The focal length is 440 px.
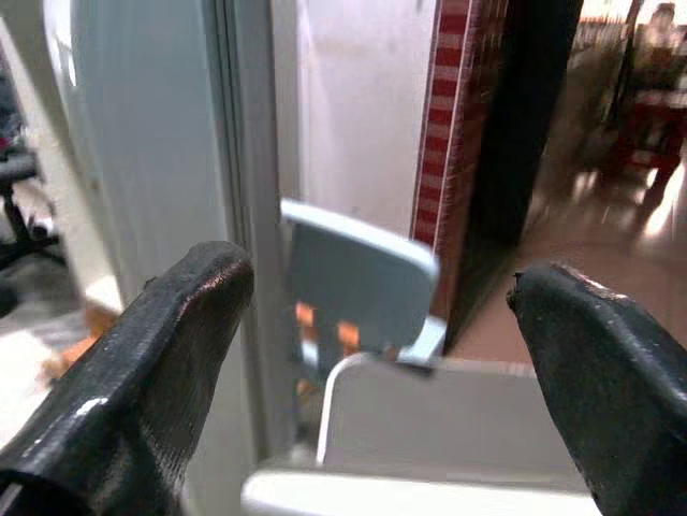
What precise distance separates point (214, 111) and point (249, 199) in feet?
0.204

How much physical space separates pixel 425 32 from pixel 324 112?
27.9 cm

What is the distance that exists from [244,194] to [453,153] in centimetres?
63.4

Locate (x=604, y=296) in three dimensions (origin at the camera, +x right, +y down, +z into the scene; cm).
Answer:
(4.6, 0.7, 7.6)

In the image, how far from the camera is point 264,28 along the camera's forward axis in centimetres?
25.8

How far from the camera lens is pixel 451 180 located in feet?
2.847

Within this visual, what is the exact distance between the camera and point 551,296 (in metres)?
0.087

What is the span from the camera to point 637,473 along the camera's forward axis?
0.064 meters

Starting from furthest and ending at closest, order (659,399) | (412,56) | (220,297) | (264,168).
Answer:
(412,56) > (264,168) > (220,297) > (659,399)

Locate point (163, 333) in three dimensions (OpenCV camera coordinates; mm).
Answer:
(-26, 12, 64)

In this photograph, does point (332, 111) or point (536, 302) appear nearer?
point (536, 302)

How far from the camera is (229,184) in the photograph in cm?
29.6

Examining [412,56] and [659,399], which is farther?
[412,56]

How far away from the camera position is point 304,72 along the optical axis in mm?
947

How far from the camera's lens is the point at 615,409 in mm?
67

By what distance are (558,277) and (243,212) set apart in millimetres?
251

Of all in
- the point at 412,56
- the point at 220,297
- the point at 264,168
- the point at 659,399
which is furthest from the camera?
the point at 412,56

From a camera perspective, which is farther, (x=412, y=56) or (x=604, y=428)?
(x=412, y=56)

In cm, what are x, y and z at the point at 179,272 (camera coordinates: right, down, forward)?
(-3.0, 0.3, 7.9)

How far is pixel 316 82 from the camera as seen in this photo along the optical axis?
971 millimetres

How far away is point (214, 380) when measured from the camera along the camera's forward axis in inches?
3.33

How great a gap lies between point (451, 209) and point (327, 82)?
0.389 metres

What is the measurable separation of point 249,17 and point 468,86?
63.7 cm
